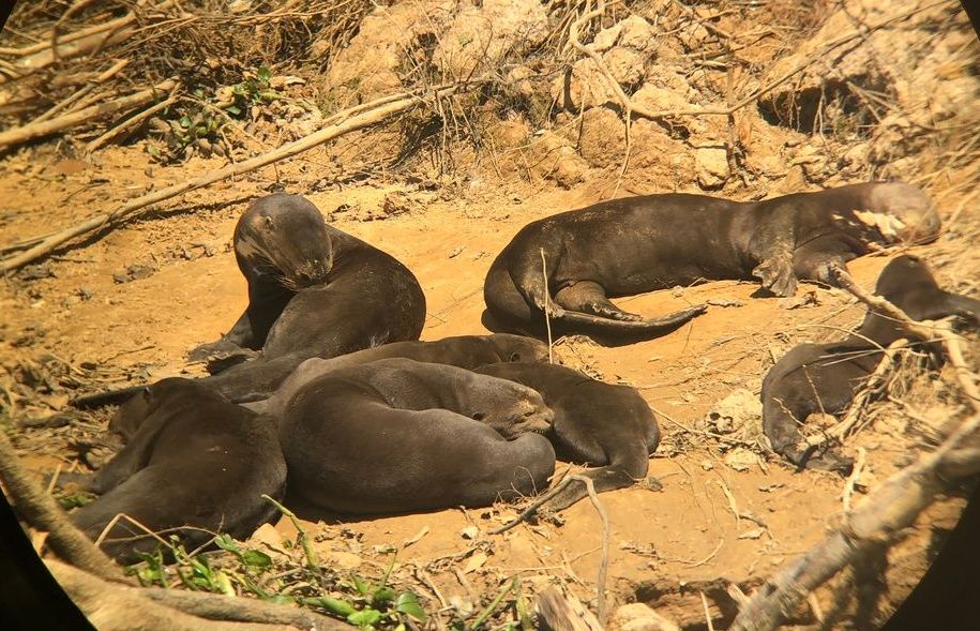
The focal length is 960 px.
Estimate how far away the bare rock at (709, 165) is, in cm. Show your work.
Edge pixels: (711, 146), (711, 190)
Physical size ≈ 26.2 cm
Size in the image = 190 - 146 = 44 px
Depth = focal length * physical size / size in the image = 960 * 26.2 / 44 = 571.6 cm
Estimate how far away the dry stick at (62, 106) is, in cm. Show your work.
Edge pixels: (32, 124), (94, 85)
Physical size ≈ 32.8 cm
Size in the image = sqrt((94 - 32)^2 + (124 - 85)^2) = 73 px
Depth = focal length * physical size / size in the image = 960 * 32.8 / 73 = 431.3 cm
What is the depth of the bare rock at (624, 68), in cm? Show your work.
Edge pixels: (604, 62), (646, 62)
Physical size ≈ 27.0 cm
Size in the image = 646 - 604 = 42 px
Depth = focal length * physical size / size in the image = 960 * 27.0 / 42 = 617.1 cm
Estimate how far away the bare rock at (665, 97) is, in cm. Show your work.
Edge pixels: (634, 93), (690, 107)
Physical size ≈ 35.7 cm
Size in the image = sqrt((690 - 634)^2 + (107 - 93)^2) = 58 px
Depth = focal length * physical size / size in the image = 960 * 35.7 / 58 = 590.9 cm
